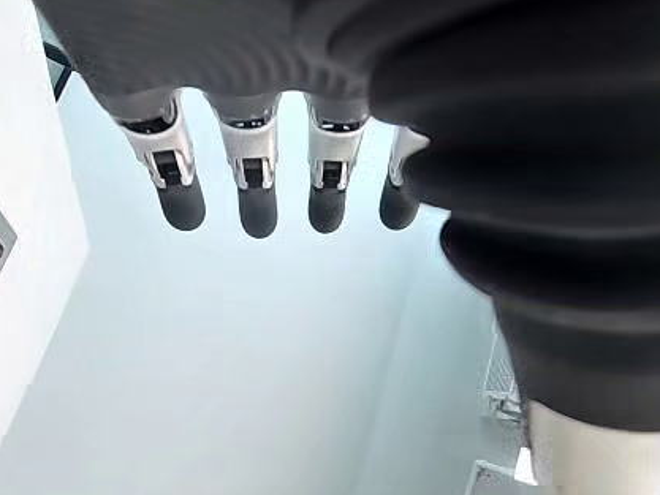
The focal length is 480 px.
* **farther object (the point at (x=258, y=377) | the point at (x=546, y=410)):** point at (x=258, y=377)
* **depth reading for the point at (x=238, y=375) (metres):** 1.70
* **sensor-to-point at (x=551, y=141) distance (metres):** 0.06
